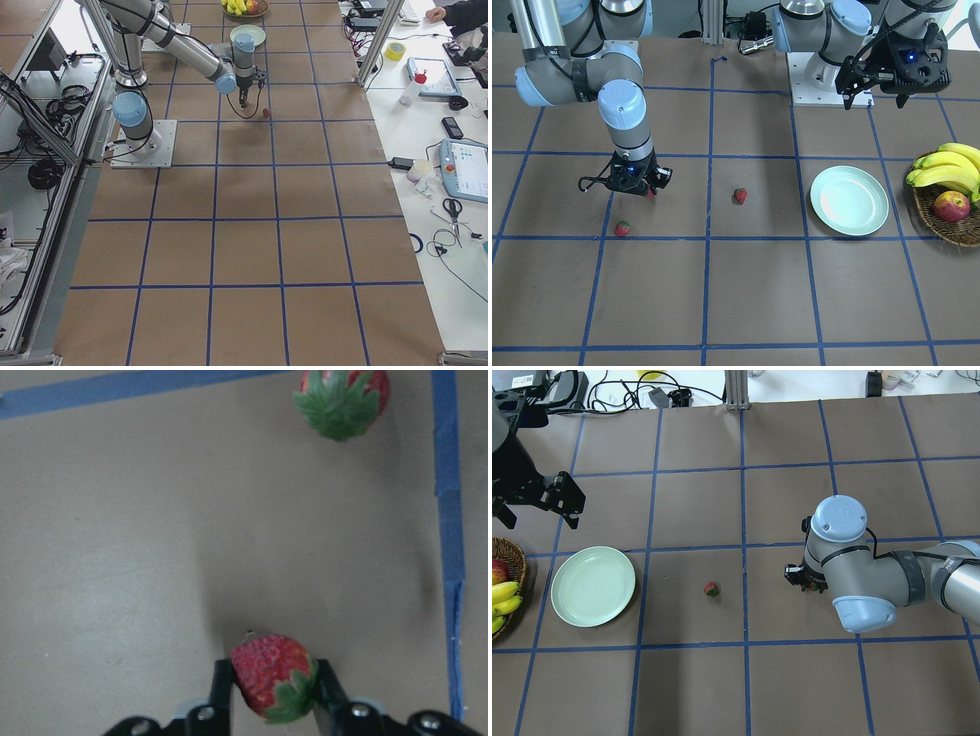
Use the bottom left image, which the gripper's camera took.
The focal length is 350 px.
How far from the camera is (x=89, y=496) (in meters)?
0.156

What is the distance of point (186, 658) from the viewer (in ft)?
0.553

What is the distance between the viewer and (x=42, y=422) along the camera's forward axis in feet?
0.495

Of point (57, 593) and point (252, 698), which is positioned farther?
point (57, 593)

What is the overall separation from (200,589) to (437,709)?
131 millimetres

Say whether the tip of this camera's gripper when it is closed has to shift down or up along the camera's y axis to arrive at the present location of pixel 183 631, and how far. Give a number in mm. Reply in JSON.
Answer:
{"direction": "up", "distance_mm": 21}

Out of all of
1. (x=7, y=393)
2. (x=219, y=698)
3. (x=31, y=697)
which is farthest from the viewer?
(x=31, y=697)

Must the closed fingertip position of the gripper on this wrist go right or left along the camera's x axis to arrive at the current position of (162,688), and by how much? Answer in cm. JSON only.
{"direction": "left", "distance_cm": 5.2}

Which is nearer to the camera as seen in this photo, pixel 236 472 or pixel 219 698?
pixel 219 698

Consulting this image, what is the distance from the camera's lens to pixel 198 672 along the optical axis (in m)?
0.170

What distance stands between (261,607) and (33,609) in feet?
0.346

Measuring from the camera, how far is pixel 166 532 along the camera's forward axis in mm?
159

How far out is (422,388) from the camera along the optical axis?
0.152 meters

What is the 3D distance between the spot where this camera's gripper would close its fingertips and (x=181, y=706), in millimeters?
44

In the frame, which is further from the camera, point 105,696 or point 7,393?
point 105,696

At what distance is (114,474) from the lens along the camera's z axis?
155 millimetres

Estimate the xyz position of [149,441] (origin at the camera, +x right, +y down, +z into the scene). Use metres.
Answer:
(-0.041, -0.049, 0.153)

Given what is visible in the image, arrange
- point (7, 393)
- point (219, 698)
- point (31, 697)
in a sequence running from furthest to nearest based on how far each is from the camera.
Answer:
point (31, 697) > point (7, 393) > point (219, 698)

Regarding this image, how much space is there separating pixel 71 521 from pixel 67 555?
1.6 cm

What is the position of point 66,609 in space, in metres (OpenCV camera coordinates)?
(-0.083, 0.025, 0.164)

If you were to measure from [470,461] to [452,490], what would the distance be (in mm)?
14

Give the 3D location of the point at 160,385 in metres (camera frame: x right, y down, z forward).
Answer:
(-0.036, -0.072, 0.149)

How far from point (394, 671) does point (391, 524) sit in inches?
2.80

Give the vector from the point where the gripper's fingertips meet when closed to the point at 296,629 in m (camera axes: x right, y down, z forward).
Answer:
(0.012, -0.022, 0.007)

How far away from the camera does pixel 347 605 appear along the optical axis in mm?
166

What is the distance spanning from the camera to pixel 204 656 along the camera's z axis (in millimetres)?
169

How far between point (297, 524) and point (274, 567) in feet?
0.072
